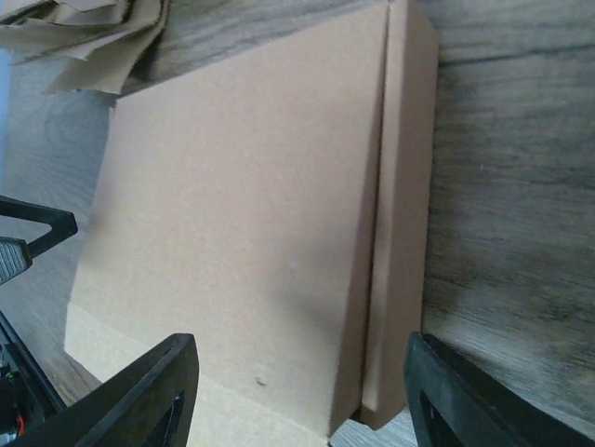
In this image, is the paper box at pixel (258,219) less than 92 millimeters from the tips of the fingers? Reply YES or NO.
YES.
